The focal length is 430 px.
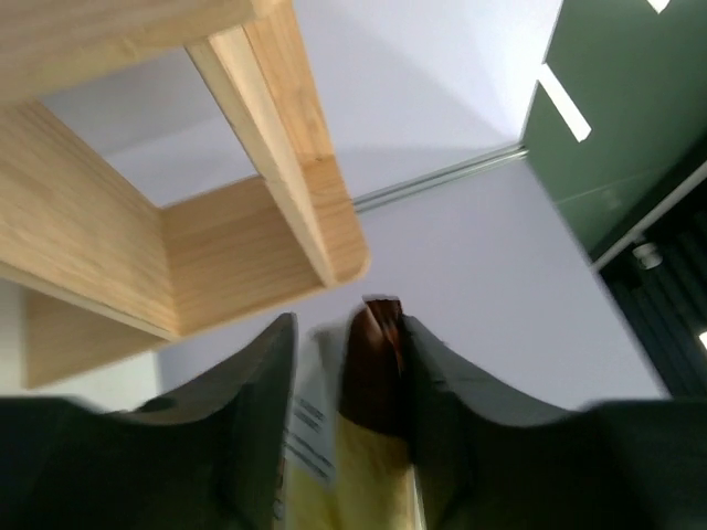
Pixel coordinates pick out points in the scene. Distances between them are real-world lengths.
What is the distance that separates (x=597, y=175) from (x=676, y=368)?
1.632m

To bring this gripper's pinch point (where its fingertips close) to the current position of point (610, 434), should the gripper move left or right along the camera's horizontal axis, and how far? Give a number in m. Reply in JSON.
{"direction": "right", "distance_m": 0.022}

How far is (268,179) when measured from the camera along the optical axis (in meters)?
0.320

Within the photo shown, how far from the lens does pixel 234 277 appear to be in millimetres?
575

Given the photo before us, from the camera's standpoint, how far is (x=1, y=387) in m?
0.525

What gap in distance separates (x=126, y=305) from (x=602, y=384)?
0.848 m

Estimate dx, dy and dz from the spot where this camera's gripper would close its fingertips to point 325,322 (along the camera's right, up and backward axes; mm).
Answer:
(-64, -100, -808)

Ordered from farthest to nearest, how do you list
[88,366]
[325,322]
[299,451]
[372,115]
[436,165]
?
[436,165]
[325,322]
[372,115]
[88,366]
[299,451]

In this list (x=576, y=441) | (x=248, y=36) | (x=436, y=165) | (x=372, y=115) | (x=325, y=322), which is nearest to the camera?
(x=576, y=441)

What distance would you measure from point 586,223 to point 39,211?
2.325m

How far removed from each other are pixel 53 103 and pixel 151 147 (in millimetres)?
149

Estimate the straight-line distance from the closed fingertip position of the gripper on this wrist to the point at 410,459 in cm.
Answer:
4.8

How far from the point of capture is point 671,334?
2.564 m

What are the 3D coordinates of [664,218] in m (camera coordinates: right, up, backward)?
(1.642, 0.271, -2.261)

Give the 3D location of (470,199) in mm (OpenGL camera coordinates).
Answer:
(278, 169, -1043)

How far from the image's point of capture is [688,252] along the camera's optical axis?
2.293 m

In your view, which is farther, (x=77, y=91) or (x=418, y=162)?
(x=418, y=162)

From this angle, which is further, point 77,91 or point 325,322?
point 325,322

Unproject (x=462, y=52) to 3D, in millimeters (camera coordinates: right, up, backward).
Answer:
(189, 383, -756)

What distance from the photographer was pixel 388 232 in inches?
40.57

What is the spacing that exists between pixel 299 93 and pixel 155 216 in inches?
10.87

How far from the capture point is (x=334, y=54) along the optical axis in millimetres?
687

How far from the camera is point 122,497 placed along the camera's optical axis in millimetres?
40

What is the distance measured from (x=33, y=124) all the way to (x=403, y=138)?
2.191 feet

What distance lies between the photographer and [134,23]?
0.648 ft

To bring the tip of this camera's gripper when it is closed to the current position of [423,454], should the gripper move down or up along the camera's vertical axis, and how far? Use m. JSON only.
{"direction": "down", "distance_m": 0.022}

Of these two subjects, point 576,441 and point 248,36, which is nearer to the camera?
point 576,441
